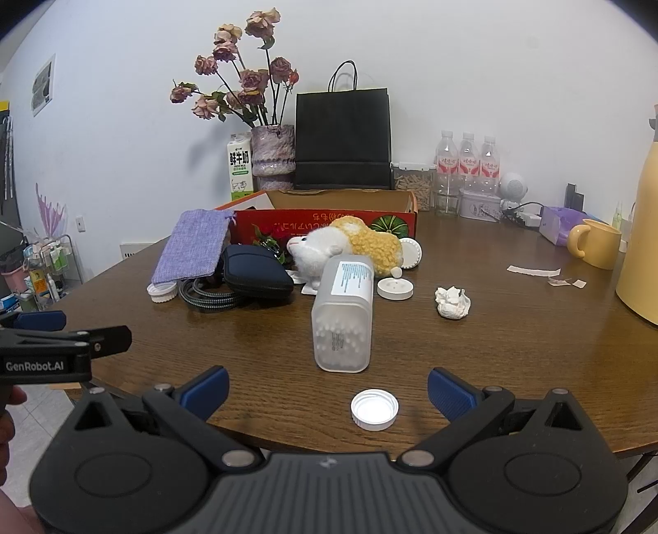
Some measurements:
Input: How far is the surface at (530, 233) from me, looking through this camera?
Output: Its depth is about 23.6 in.
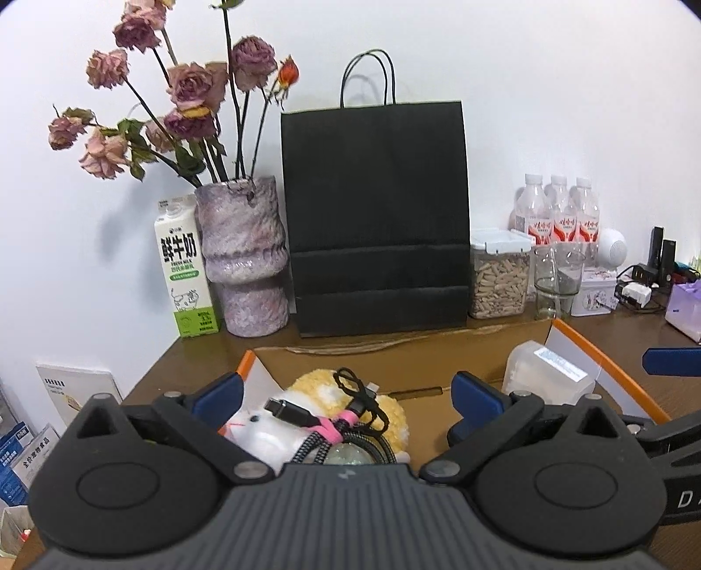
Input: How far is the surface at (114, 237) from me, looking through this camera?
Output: Its depth is about 22.3 in.
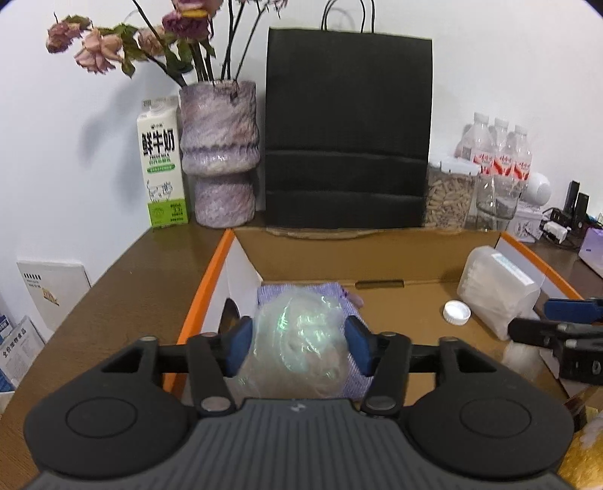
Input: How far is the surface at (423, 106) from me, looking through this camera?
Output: Its depth is about 14.0 in.
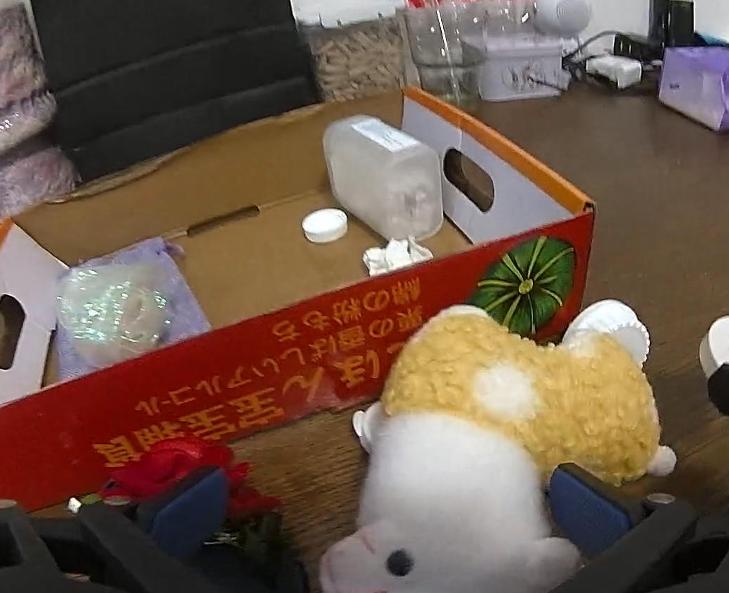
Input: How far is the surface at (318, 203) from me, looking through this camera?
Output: Its depth is about 15.8 in.
